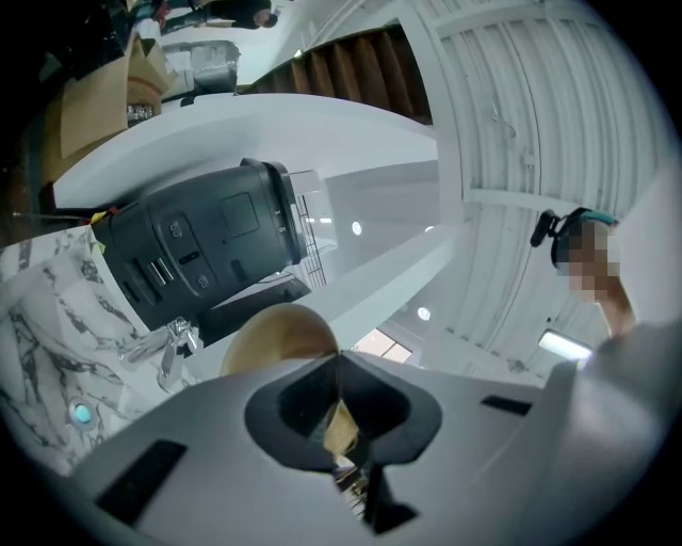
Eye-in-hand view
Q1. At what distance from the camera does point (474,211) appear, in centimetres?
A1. approx. 120.1 centimetres

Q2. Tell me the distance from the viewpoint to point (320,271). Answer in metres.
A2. approx. 6.697 metres

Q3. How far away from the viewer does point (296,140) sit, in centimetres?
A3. approx. 71.1 centimetres

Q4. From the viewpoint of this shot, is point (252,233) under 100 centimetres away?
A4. yes

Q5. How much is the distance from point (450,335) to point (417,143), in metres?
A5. approx. 2.332 metres

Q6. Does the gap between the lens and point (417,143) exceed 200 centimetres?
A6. no

